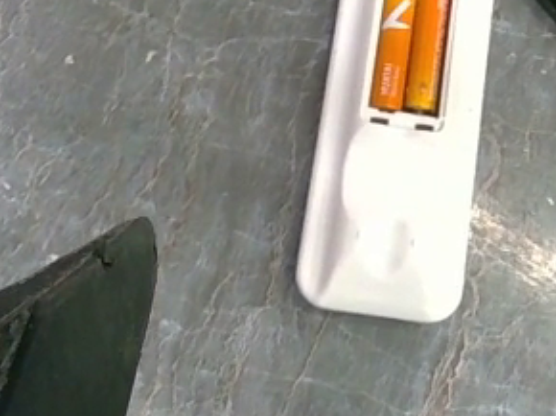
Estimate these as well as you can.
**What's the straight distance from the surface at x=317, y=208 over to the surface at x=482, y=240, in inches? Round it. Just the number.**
2

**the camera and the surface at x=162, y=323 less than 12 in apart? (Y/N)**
Y

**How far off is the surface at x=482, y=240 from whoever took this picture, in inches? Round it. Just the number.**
9

